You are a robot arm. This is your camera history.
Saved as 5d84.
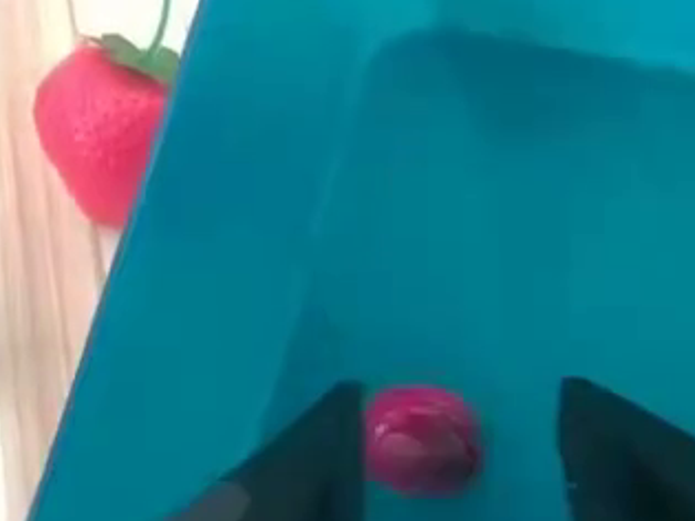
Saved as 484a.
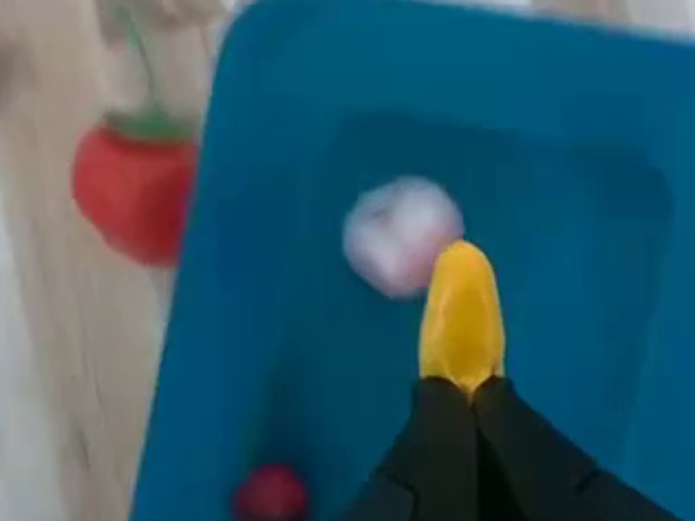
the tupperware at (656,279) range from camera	20.2 cm.
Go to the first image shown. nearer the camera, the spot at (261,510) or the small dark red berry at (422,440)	The spot at (261,510).
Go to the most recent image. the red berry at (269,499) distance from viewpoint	21.0 cm.
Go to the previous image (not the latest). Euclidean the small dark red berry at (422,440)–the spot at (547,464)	3.3 cm.
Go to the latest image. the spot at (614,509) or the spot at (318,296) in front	The spot at (614,509).
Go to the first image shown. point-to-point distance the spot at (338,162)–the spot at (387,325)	4.3 cm.
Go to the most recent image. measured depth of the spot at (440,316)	10.8 cm.
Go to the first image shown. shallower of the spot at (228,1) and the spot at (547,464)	The spot at (228,1).
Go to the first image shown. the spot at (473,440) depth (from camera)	14.9 cm.
